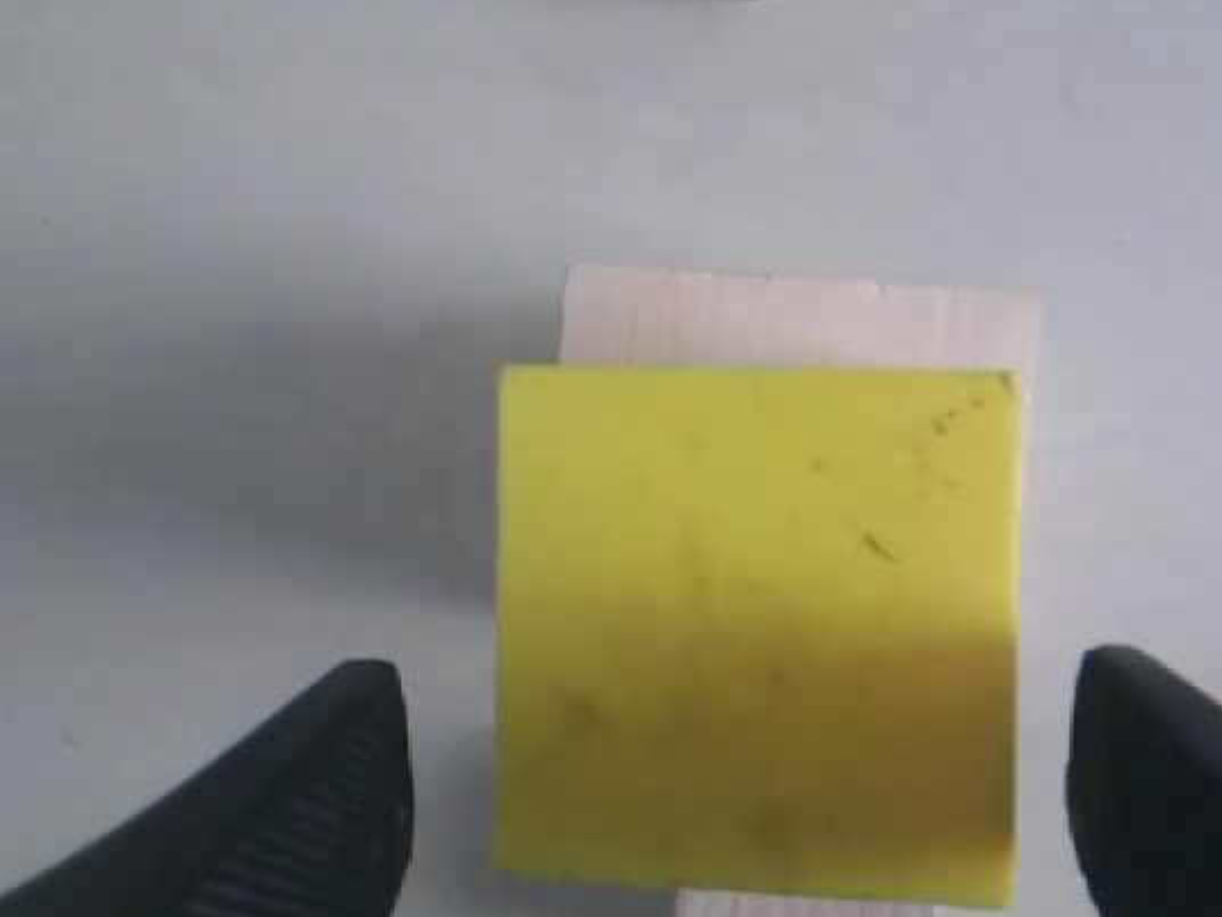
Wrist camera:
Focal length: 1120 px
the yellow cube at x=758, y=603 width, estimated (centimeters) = 5.7
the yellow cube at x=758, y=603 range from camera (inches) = 4.9
